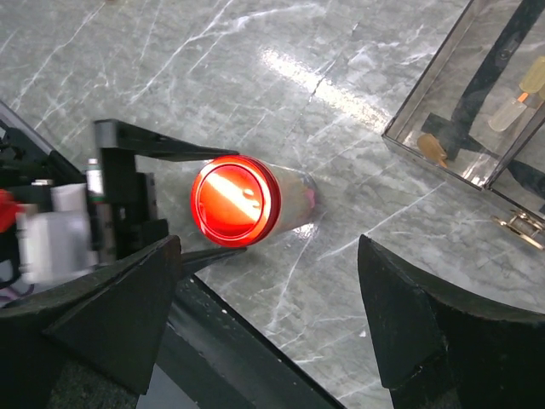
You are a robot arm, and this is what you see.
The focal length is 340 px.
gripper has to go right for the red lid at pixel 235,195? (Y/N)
N
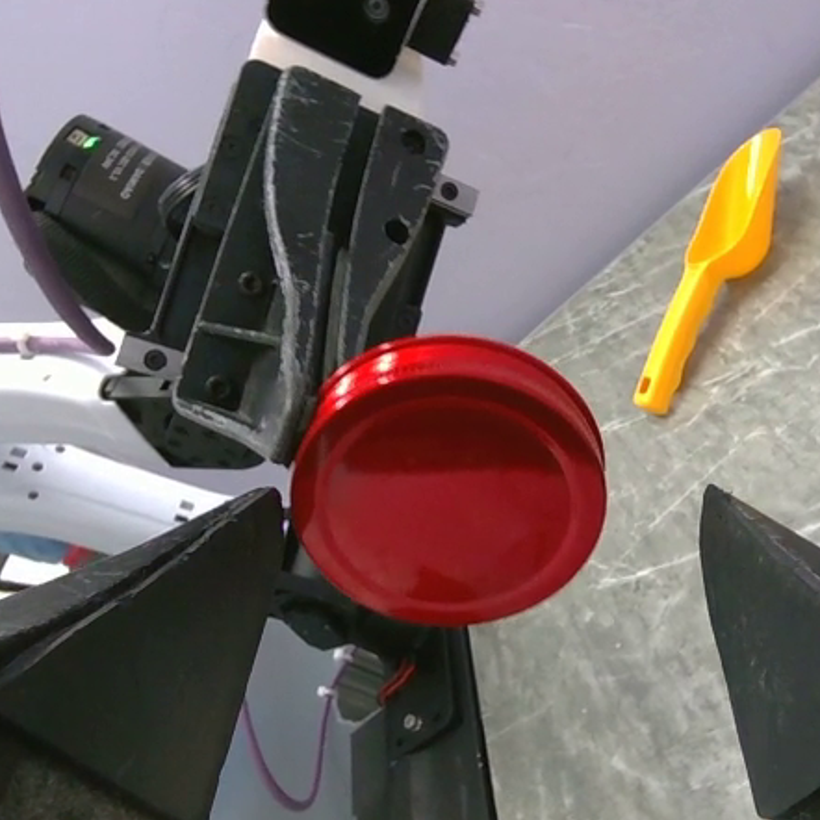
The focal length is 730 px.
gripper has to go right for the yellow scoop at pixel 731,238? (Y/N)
Y
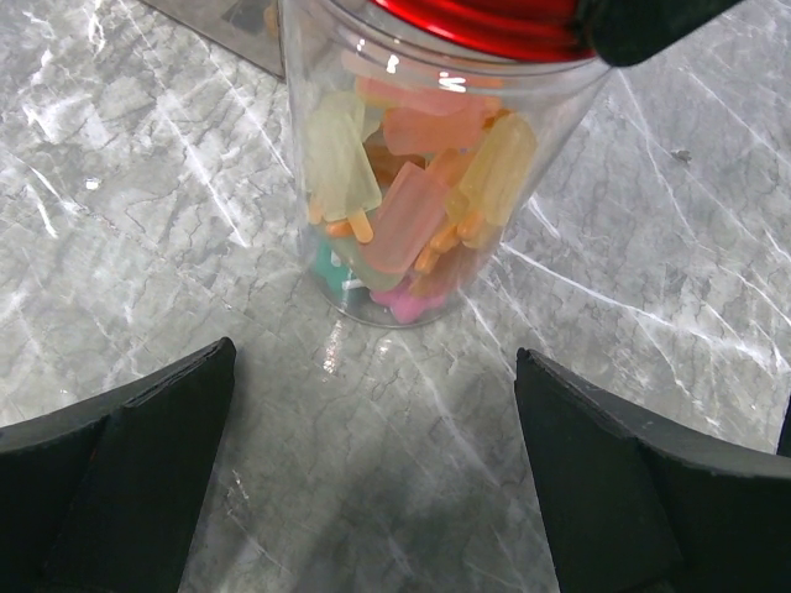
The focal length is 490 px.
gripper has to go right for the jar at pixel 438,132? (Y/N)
Y
